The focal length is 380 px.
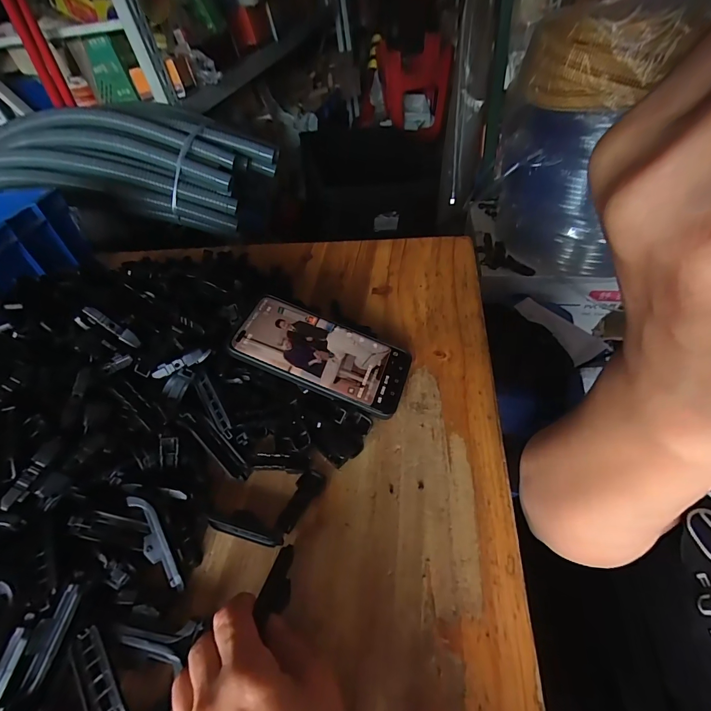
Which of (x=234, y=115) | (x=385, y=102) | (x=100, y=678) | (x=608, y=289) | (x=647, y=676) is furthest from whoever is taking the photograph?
(x=385, y=102)

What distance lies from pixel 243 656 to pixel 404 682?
0.106 metres

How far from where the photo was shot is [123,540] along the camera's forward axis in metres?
0.273

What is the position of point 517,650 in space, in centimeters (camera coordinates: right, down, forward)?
(9.6, 17.4, 22.7)

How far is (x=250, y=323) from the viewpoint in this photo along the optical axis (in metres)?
0.359

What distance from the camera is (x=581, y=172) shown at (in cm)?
71.3

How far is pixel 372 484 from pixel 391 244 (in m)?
0.358

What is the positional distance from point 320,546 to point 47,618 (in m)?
0.170

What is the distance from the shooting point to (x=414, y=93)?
2.007 m

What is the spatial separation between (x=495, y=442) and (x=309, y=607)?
186 millimetres

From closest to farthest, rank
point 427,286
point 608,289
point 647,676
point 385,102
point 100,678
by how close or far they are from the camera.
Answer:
point 100,678 < point 647,676 < point 427,286 < point 608,289 < point 385,102

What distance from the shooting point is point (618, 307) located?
87.7 centimetres

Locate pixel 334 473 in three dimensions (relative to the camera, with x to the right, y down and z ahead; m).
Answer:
(-0.017, 0.098, 0.319)

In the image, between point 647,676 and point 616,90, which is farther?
point 616,90

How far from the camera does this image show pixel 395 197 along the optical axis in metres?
1.255

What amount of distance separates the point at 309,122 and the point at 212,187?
96.8 centimetres

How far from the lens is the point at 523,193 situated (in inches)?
31.42

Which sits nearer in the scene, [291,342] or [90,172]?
[291,342]

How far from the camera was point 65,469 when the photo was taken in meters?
0.260

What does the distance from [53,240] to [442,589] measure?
599 millimetres

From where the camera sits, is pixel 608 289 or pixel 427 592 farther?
pixel 608 289

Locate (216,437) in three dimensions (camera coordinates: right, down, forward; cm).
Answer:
(-11.7, 6.9, 32.4)

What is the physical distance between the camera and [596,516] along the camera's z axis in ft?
0.579
